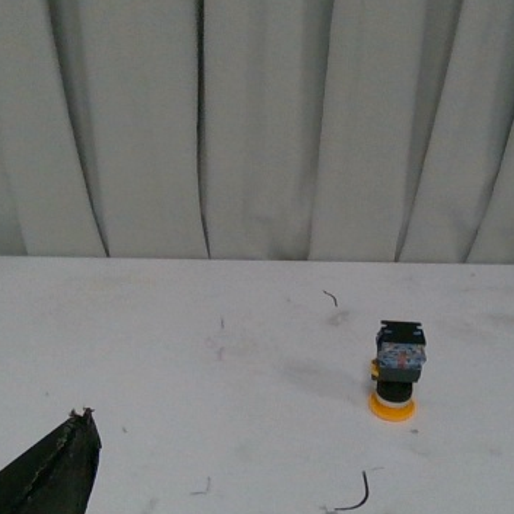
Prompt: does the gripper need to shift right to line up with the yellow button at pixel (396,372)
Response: Yes

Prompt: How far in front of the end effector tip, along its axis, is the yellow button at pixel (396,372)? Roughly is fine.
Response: 28 cm

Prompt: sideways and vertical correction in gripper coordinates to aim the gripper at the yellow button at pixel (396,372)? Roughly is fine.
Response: 9 cm to the right, 21 cm down

